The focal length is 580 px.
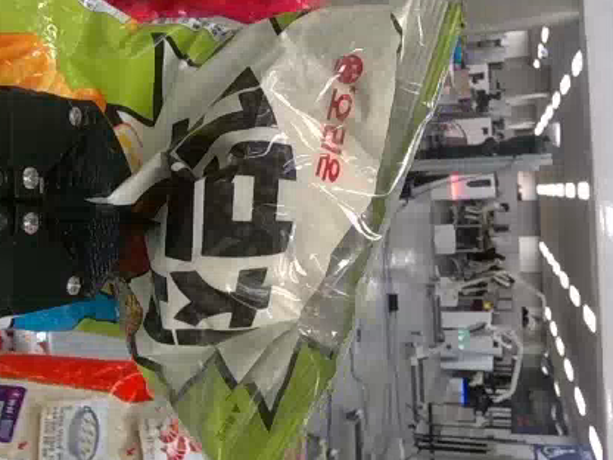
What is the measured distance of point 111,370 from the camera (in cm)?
32.3

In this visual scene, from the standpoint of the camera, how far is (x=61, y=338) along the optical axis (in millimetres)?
327

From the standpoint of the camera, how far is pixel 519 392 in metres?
6.063

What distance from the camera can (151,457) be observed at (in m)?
0.297

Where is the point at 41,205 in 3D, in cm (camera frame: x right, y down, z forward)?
(-6.2, -0.6, 13.7)

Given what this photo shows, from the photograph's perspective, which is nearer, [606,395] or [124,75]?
[124,75]

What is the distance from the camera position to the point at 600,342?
268mm

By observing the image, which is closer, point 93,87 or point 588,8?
point 93,87

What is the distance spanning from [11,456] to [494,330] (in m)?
6.389

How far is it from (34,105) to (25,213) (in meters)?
0.025

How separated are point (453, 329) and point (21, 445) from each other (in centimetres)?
634.5

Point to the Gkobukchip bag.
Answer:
[232,201]

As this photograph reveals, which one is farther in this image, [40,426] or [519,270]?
[519,270]

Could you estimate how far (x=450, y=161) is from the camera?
4398 millimetres

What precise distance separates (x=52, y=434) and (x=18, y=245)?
19.8 centimetres

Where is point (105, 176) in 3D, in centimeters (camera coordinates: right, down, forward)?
(-5.5, -1.5, 16.1)

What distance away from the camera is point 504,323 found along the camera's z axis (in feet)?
20.423

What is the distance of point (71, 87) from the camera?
0.194 m
